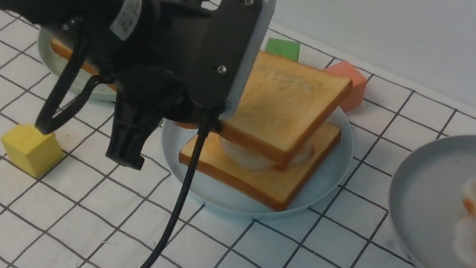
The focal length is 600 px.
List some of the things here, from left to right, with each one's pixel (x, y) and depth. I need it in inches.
- yellow cube: [34, 153]; 22.0 in
- gray plate: [220, 197]; 22.3 in
- red cube: [354, 100]; 25.0 in

